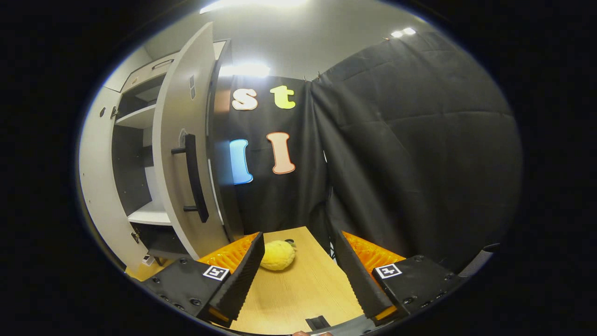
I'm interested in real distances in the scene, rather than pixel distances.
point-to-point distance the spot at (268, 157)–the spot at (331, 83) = 74.5cm
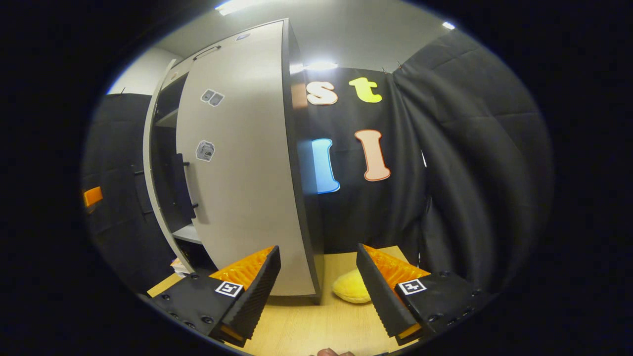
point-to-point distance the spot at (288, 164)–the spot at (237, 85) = 21.7cm
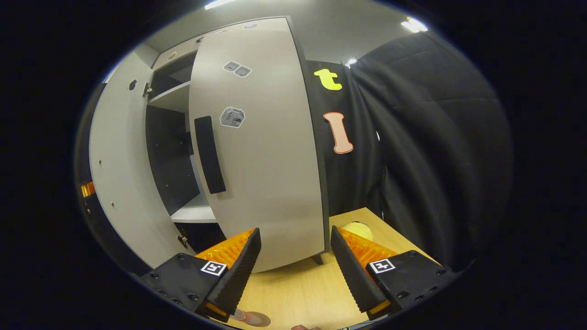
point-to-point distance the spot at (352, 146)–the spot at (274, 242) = 83.5cm
